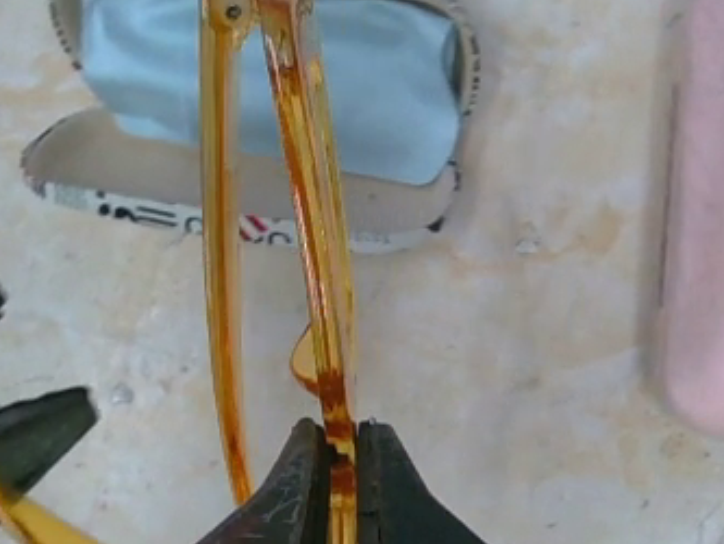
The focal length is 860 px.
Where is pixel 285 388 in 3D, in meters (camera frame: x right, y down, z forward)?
(-0.029, 0.045, 0.327)

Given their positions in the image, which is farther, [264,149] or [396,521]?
[264,149]

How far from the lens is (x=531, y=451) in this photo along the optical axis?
305mm

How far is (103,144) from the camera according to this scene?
33.7 cm

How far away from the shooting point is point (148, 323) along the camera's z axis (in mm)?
343

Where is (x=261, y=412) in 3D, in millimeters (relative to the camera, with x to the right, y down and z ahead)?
(-39, 55, 329)

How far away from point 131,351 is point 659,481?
0.682 ft

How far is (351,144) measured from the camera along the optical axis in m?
0.317

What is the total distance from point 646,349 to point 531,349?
4.0cm

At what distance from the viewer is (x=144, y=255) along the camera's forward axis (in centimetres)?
34.6

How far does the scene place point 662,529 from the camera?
0.292m

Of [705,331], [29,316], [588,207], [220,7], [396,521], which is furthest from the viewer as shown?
[29,316]

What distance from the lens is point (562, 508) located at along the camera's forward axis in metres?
0.300

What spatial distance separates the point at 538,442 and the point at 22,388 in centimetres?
21.1

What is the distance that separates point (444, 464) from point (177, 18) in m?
0.188

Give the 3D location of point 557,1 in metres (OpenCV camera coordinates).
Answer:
(0.072, -0.100, 0.318)

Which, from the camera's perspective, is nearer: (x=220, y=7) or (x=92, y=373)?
(x=220, y=7)

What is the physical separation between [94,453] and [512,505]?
6.60 inches

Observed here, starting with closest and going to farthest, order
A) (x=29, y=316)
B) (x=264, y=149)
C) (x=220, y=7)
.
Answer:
(x=220, y=7) < (x=264, y=149) < (x=29, y=316)

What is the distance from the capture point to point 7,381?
35.4cm

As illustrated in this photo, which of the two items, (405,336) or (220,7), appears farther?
(405,336)

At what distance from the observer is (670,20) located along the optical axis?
309 mm

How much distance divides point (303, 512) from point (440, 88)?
0.721 ft
